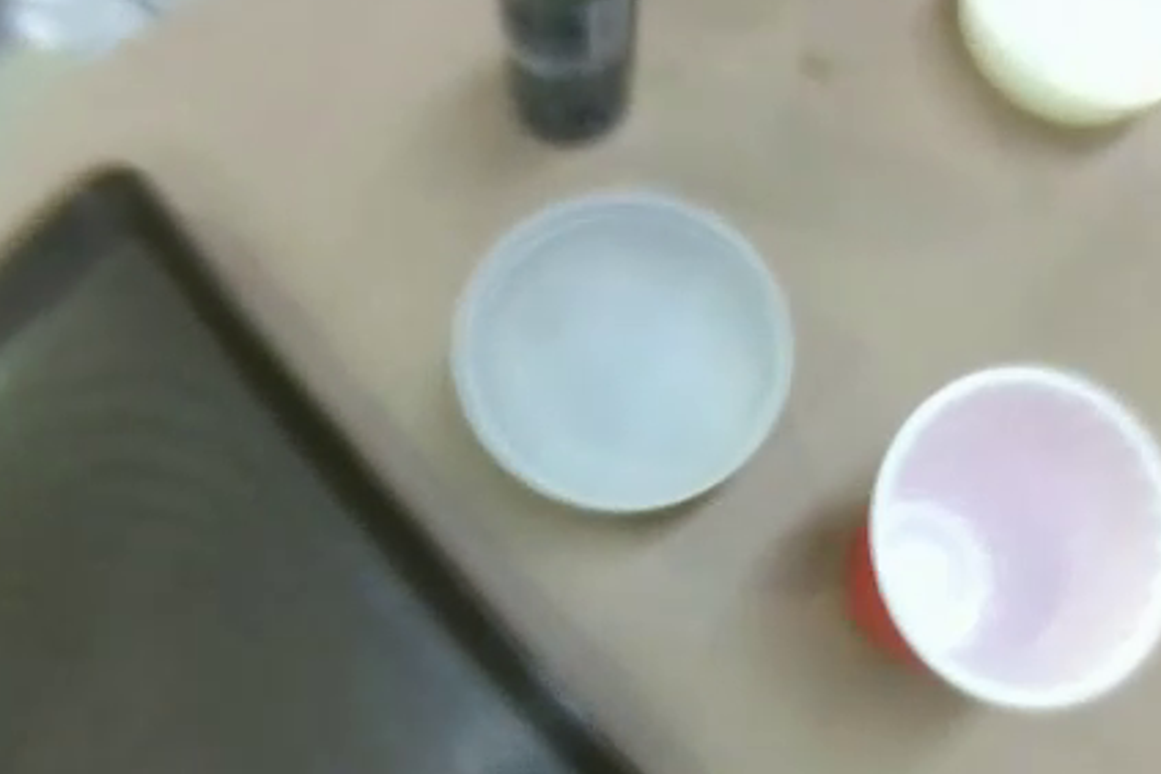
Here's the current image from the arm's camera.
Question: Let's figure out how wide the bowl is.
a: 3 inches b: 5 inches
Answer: b

